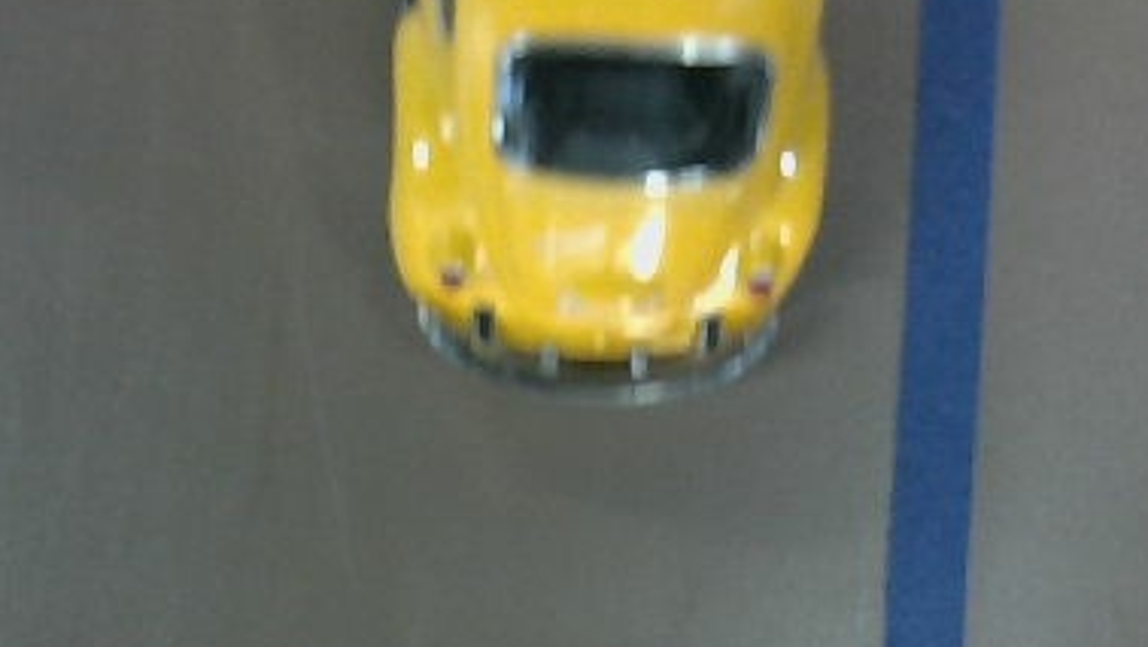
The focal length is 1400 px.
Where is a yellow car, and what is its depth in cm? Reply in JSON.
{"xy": [611, 89], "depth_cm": 13.5}
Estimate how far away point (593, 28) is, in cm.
13.3
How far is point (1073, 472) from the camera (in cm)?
18.2
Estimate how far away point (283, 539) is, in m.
0.175
